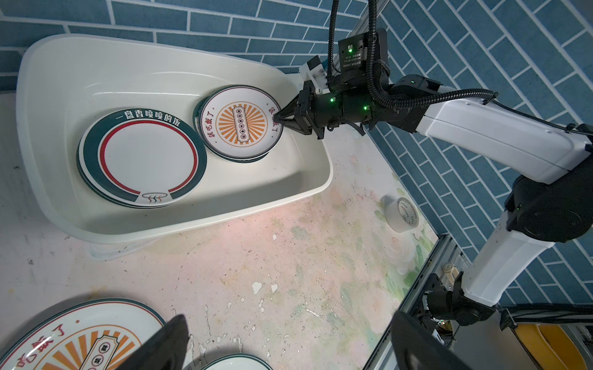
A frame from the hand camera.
Horizontal and vertical move so the jaws point at the sunburst plate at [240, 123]? (Unit: millimetres) Leave out the unit. Use signs: + is right and down. (-102, -26)
distance from camera to the sunburst plate? (Unit: millimetres) Leave out the unit. 466
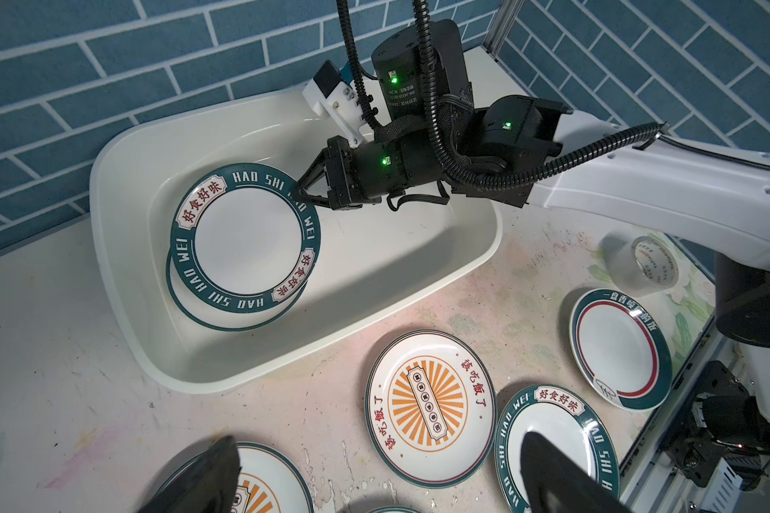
distance from camera to the held plate at [245, 242]? (Unit: millimetres) Leave out the unit. 401
